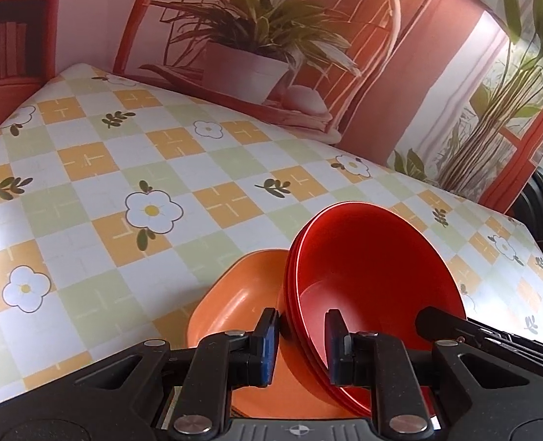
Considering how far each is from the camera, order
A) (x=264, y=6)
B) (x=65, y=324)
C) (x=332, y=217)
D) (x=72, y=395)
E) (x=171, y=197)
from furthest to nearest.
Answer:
1. (x=264, y=6)
2. (x=171, y=197)
3. (x=65, y=324)
4. (x=332, y=217)
5. (x=72, y=395)

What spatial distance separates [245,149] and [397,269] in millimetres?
302

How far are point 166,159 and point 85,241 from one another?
0.146 m

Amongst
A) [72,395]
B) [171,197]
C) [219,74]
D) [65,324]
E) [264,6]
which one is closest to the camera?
[72,395]

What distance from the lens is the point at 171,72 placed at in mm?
558

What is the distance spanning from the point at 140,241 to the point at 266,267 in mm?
114

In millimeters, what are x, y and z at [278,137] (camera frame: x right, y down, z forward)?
(9, -119, 519)

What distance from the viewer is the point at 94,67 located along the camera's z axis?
0.497m

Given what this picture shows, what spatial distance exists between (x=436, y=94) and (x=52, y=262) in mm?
660

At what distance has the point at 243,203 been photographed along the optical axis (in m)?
0.391

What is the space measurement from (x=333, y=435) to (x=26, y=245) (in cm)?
30.0

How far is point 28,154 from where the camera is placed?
32.5 cm

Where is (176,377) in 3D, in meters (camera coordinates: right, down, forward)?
(-0.026, 0.042, 0.089)

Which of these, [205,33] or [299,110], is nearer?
[205,33]

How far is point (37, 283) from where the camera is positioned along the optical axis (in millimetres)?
243

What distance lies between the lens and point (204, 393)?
69 millimetres

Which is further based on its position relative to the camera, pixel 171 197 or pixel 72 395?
pixel 171 197

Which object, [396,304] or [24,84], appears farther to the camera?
[24,84]

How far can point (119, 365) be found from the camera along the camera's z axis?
3.23 inches

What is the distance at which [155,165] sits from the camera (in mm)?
385

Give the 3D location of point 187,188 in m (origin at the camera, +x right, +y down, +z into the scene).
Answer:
(-0.089, -0.033, 0.378)

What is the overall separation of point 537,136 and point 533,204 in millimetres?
233

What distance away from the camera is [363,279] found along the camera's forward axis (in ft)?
0.701
